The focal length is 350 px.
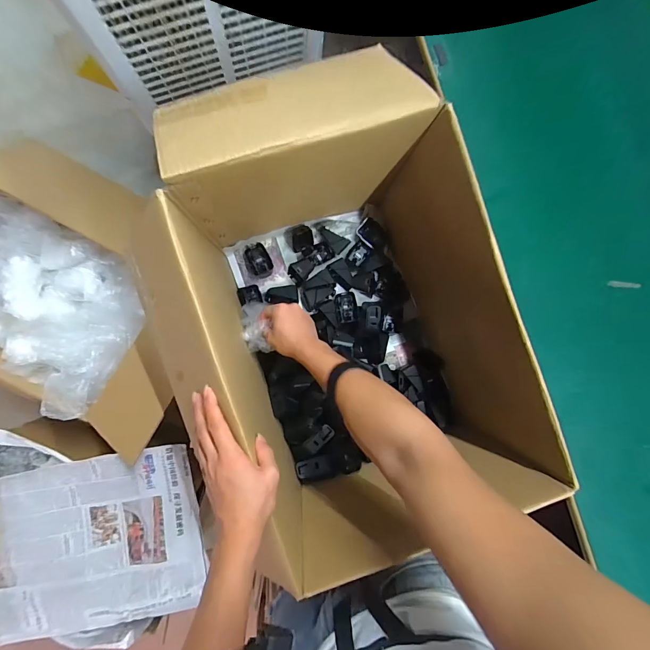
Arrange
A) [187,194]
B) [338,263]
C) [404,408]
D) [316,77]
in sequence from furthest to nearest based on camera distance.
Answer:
[338,263] → [316,77] → [187,194] → [404,408]

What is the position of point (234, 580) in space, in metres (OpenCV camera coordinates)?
(-0.086, 0.244, 0.335)

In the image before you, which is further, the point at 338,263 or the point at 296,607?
the point at 338,263

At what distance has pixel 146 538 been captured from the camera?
82.0 centimetres

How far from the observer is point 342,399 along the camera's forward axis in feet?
1.414

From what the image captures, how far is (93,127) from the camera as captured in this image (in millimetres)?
1158

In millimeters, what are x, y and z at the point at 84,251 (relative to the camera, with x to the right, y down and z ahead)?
(-609, -185, 889)

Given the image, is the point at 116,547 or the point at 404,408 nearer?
the point at 404,408

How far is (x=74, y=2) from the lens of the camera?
1.527ft

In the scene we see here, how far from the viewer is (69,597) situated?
0.811 meters

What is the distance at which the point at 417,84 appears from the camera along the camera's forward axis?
0.447 metres

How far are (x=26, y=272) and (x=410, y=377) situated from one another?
96.4cm

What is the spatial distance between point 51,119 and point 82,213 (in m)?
0.526

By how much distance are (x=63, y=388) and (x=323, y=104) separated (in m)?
0.842

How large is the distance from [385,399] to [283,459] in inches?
14.76

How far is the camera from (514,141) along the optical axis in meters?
0.725

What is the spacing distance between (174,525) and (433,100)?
3.187 feet

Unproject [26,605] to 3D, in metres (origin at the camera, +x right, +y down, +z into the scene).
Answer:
(-0.682, 0.640, 0.802)

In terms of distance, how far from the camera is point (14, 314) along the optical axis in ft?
2.693

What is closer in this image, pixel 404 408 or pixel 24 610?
pixel 404 408

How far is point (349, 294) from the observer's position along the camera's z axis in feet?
2.575

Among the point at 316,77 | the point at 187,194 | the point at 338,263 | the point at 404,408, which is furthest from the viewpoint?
the point at 338,263

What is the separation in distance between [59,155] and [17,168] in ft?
0.306
